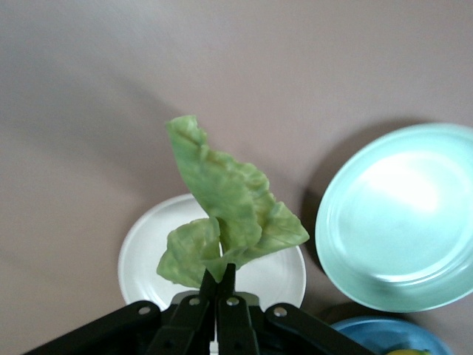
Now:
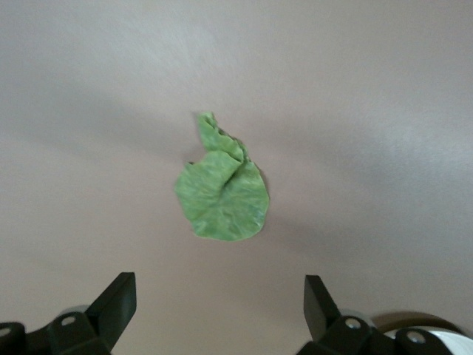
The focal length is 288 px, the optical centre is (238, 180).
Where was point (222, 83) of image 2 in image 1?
out of view
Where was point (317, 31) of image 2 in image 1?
out of view
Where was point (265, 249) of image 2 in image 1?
[37, 70]
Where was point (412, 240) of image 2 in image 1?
[215, 81]
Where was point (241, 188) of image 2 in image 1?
out of view
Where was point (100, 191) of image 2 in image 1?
out of view
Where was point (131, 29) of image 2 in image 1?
out of view
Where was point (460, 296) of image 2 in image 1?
[272, 167]
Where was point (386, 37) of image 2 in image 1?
out of view
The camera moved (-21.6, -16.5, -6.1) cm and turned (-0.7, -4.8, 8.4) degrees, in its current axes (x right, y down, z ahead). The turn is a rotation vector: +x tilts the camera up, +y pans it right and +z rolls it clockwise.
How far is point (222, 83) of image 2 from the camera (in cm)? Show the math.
Match in image 1: out of view, so can't triangulate
Depth ≈ 29.7 cm
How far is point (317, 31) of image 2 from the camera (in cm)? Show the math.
Match in image 1: out of view, so can't triangulate
Depth ≈ 27.7 cm
